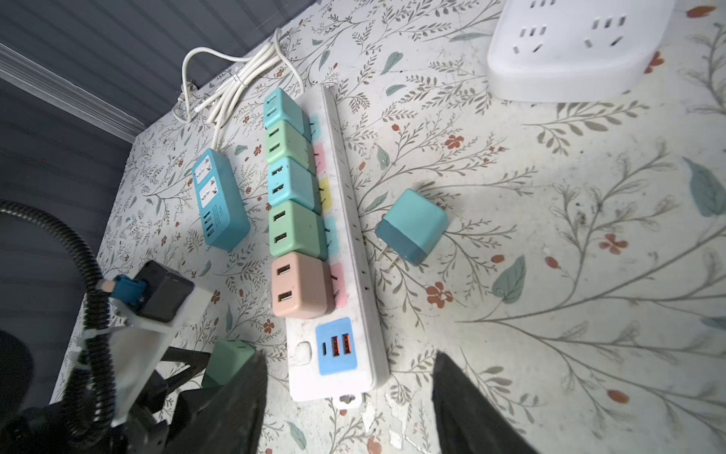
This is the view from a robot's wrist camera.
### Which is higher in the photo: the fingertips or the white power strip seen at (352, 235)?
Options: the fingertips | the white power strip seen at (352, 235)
the white power strip seen at (352, 235)

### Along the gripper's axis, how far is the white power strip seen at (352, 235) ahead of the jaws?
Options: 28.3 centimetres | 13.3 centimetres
13.3 centimetres

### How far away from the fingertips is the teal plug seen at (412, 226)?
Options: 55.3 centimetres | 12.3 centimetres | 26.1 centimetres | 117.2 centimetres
12.3 centimetres

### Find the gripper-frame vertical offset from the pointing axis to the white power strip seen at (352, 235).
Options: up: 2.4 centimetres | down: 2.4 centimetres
down: 2.4 centimetres

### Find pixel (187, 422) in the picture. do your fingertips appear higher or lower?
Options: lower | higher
higher

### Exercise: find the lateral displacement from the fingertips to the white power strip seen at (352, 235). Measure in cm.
Right: 0.5 centimetres

